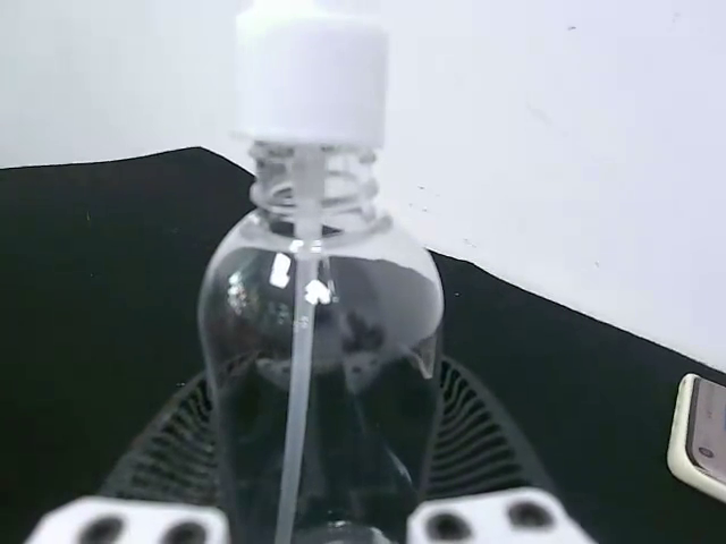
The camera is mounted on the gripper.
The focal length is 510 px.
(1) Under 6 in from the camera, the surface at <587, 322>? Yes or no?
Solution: no
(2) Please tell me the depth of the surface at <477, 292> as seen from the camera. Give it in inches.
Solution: approximately 11.8 in
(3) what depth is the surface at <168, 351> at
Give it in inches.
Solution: approximately 7.8 in
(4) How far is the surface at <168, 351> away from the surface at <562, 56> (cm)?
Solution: approximately 27.7 cm
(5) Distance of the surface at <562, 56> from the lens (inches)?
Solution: approximately 12.3 in
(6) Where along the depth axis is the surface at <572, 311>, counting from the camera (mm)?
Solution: approximately 300 mm
